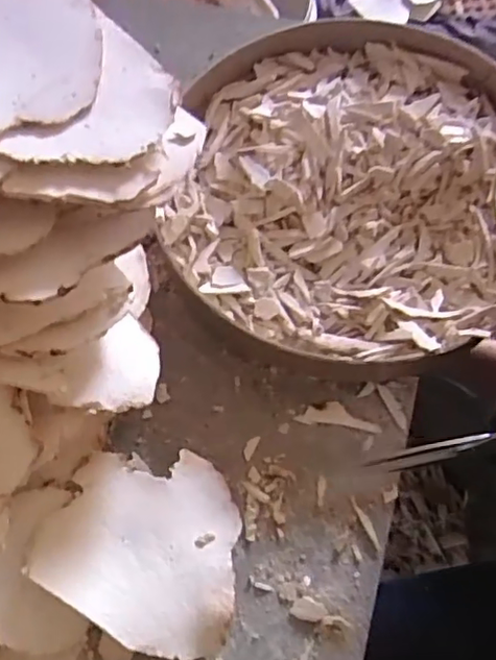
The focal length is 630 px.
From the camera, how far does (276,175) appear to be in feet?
1.676

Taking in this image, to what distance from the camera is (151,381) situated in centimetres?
39.8

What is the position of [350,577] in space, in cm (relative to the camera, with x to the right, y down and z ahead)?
(6.8, 16.9, 42.6)

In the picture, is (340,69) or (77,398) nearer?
(77,398)

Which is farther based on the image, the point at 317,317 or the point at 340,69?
the point at 340,69

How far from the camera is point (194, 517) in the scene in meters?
0.419

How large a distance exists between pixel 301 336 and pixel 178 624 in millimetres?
221

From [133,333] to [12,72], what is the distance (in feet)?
0.564

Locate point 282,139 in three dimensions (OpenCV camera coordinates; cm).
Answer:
(2.5, -15.0, 51.8)

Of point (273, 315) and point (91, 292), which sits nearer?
point (91, 292)

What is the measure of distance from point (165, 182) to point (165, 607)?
26.6cm

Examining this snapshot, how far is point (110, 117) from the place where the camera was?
36.1 cm

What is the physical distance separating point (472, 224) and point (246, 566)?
30.8 centimetres

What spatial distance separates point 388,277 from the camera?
0.493 meters

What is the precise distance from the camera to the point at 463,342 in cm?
44.9

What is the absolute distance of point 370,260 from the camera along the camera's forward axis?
19.55 inches

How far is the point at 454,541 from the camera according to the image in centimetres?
79.2

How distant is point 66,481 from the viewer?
1.309 feet

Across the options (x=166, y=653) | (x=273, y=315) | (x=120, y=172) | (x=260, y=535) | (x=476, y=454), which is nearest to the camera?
(x=120, y=172)

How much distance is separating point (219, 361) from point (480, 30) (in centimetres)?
69.6

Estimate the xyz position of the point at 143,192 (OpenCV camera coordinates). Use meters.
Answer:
(-0.059, -0.076, 0.350)

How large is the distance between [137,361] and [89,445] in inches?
2.69

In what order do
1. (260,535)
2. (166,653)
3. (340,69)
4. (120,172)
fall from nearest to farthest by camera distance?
(120,172)
(166,653)
(260,535)
(340,69)
